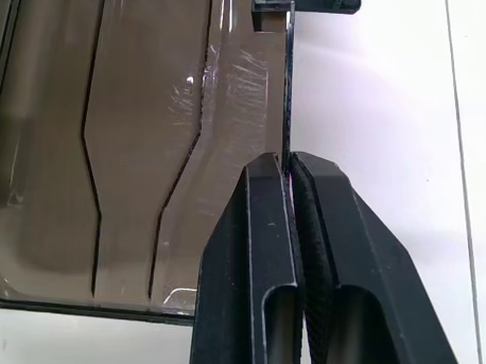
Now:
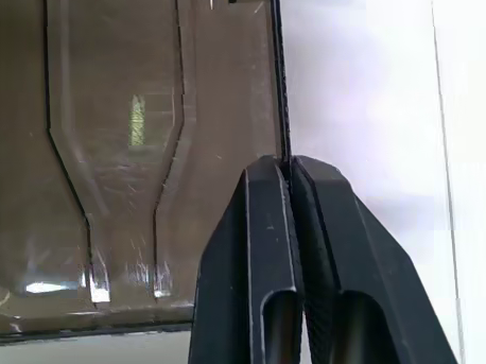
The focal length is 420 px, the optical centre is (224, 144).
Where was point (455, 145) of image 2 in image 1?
[471, 190]
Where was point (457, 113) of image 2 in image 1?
[473, 161]
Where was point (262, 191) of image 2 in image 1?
on the gripper
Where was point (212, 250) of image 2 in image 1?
on the gripper
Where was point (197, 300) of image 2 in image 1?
on the gripper
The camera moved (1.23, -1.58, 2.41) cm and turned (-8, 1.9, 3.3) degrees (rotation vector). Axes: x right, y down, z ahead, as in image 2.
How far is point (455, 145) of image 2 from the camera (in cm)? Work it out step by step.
Match in image 1: (471, 190)
Lens distortion: small
Without the rotation = (471, 190) rotated by (8, -1.9, -3.3) degrees = (452, 117)
Disparity in y = 117 − 145 = -28 px
Pixels from centre = 117 − 144 = -27 px
Depth = (focal length × move down − pixels from centre × move ahead) / disparity = (420 × (-1.58) − (-27) × 2.41) / (-28) = (-663.6 − (-65.07)) / (-28) = -598.53 / (-28) = 21.4 cm
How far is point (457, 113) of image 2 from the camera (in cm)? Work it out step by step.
Match in image 1: (473, 161)
Lens distortion: small
Without the rotation = (473, 161) rotated by (8, -1.9, -3.3) degrees = (455, 89)
Disparity in y = 89 − 113 = -24 px
Pixels from centre = 89 − 144 = -55 px
Depth = (focal length × move down − pixels from centre × move ahead) / disparity = (420 × (-1.58) − (-55) × 2.41) / (-24) = (-663.6 − (-132.55)) / (-24) = -531.05 / (-24) = 22.1 cm
